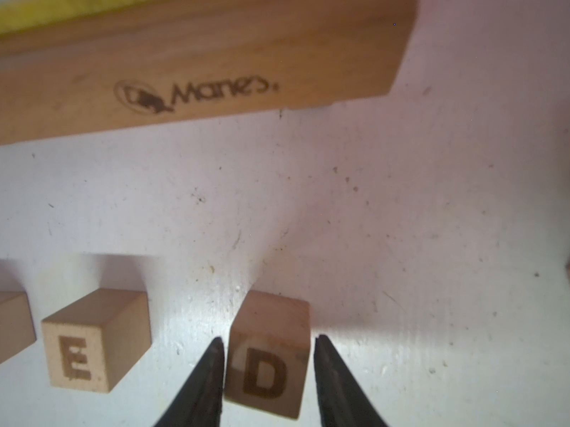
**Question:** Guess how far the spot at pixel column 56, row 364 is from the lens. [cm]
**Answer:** 9.9

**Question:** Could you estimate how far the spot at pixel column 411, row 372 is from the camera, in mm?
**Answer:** 114

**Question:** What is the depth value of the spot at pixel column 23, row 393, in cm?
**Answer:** 14.2

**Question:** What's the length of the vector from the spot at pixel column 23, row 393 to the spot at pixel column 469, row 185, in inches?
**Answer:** 10.6

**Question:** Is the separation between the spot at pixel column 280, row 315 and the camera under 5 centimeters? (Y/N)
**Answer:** N

